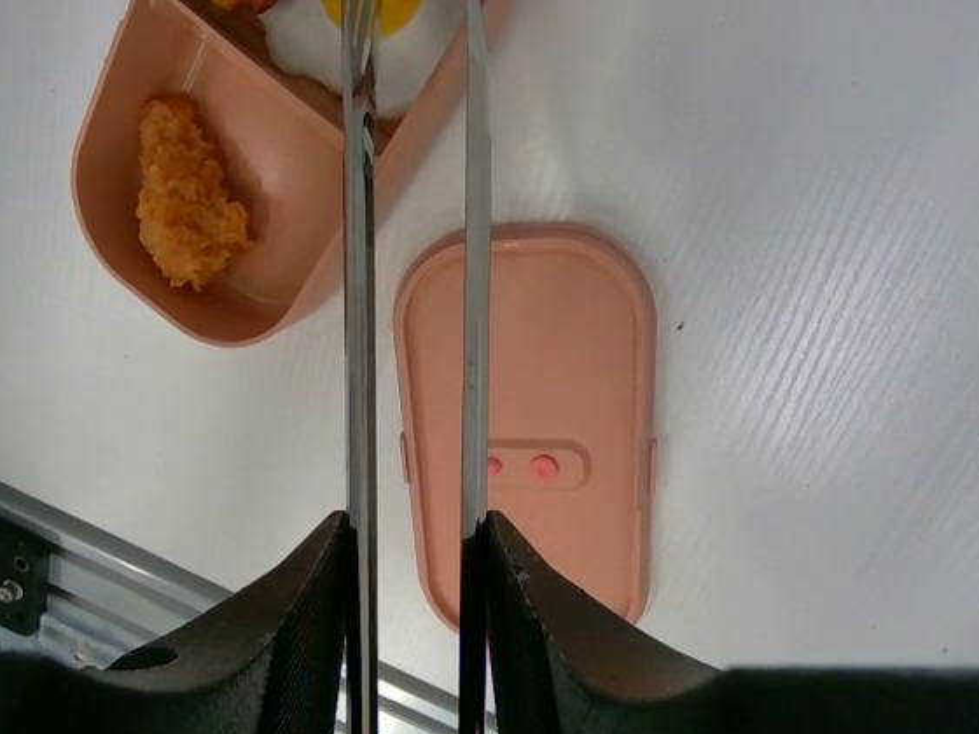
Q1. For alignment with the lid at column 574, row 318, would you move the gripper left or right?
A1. Right

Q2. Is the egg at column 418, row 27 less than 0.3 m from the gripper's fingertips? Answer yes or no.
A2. Yes

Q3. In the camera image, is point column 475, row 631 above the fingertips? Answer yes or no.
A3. No

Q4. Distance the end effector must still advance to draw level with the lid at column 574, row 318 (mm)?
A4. 114 mm

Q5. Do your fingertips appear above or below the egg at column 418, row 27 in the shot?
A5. Below

